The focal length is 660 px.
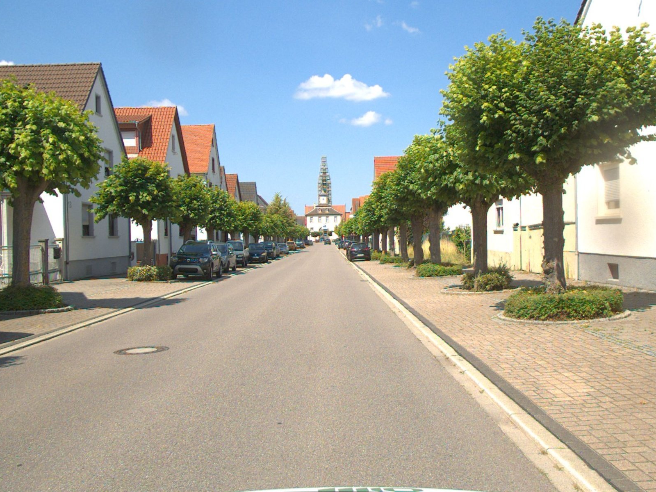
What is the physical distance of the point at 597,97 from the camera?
1034 centimetres

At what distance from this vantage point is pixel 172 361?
8.35 metres

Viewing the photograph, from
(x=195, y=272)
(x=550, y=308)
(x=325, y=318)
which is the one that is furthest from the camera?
(x=195, y=272)

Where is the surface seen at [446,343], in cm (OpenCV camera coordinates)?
(176, 137, 979)

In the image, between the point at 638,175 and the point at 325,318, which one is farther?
the point at 638,175

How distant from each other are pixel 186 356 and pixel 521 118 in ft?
21.9

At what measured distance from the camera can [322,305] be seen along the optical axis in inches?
628

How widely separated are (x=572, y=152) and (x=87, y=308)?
1189cm

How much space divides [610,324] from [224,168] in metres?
60.2

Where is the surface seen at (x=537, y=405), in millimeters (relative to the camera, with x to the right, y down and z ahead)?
(1909, 1387, 6015)

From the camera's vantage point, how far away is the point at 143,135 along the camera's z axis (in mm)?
44120

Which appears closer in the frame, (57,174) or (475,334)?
(475,334)

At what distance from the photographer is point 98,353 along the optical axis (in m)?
9.47

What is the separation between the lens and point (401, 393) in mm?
6726

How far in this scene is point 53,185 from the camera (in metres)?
16.4

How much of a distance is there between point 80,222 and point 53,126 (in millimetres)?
14163

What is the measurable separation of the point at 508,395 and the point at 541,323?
4995mm

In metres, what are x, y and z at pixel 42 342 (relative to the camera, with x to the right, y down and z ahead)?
(-4.77, 1.53, 11.11)

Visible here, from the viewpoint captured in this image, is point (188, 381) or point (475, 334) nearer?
point (188, 381)

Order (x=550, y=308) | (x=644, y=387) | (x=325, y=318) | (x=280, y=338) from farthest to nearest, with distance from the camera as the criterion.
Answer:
(x=325, y=318) → (x=550, y=308) → (x=280, y=338) → (x=644, y=387)

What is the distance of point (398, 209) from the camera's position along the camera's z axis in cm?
3032

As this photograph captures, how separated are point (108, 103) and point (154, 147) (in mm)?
11074

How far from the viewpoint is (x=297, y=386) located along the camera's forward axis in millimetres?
6858
